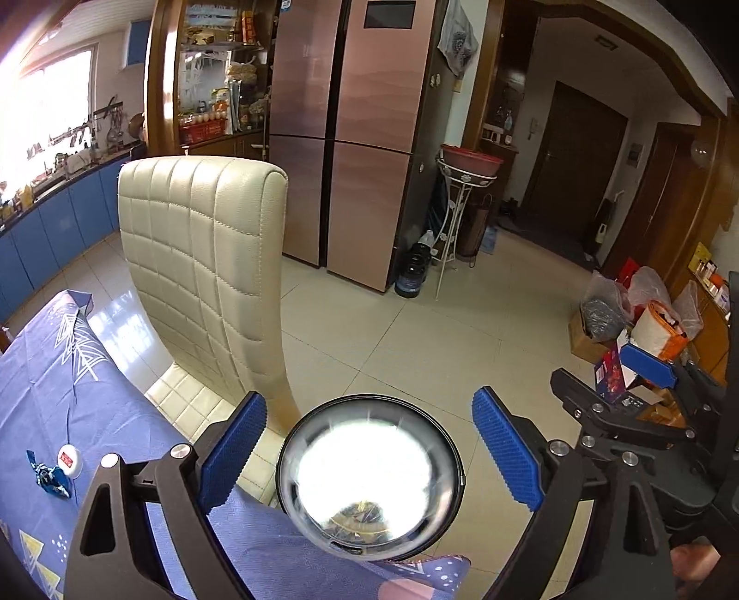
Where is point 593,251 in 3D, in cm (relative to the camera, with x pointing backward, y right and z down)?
(-271.5, 284.2, -79.5)

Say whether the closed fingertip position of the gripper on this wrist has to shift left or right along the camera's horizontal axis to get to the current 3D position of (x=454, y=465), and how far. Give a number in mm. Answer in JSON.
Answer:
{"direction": "right", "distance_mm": 106}

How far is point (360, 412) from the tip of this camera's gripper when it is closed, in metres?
0.257

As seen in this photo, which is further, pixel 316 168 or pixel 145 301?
pixel 316 168

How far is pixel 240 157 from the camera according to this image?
1469 millimetres

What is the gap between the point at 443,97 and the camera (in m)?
1.137

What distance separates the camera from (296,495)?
10.79 inches

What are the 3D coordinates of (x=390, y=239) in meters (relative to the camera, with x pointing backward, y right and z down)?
(-1.380, 0.108, -0.369)

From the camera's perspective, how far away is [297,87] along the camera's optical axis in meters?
1.044

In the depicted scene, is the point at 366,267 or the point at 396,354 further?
the point at 366,267

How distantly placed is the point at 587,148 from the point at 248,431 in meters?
4.092

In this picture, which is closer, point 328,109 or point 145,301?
point 145,301

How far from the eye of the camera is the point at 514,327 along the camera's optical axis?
1583 mm

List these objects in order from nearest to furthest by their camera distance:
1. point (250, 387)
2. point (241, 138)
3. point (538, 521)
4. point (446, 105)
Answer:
point (538, 521) < point (250, 387) < point (446, 105) < point (241, 138)

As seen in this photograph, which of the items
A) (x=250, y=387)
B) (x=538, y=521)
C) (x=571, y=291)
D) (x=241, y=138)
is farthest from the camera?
(x=571, y=291)

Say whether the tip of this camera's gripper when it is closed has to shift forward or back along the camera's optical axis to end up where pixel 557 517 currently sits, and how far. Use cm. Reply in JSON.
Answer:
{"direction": "back", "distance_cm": 8.8}

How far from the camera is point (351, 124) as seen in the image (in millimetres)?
1083

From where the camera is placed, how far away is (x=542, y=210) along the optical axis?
3083mm

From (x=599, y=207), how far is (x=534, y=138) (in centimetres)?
123.1

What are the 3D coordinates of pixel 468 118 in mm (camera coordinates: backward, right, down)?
(-1341, 599, -1181)

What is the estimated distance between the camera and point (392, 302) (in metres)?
1.594

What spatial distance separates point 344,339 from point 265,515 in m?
1.159

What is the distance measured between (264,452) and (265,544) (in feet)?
1.233

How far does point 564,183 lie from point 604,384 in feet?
9.179

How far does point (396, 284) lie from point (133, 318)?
5.328 ft

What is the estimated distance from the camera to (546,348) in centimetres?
147.6

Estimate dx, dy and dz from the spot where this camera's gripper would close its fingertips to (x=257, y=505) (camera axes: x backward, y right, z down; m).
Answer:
(-0.070, -0.102, 0.140)
